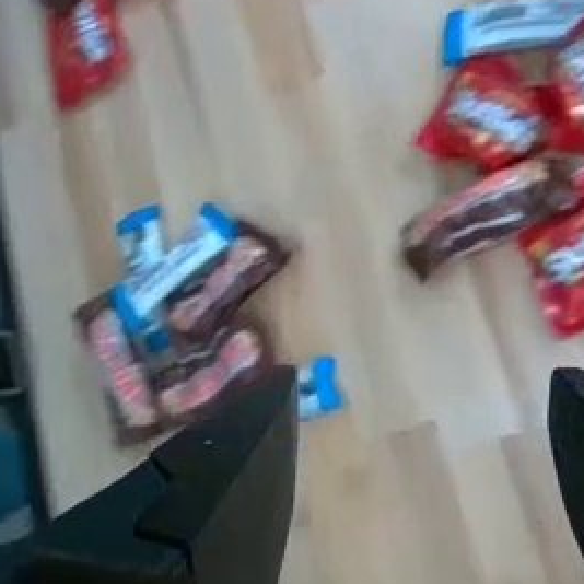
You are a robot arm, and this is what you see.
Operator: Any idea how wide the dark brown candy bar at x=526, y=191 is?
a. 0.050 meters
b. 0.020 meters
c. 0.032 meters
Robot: c. 0.032 meters
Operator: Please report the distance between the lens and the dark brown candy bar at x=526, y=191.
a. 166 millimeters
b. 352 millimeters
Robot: b. 352 millimeters
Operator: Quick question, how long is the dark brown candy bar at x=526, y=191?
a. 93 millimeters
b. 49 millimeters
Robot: a. 93 millimeters
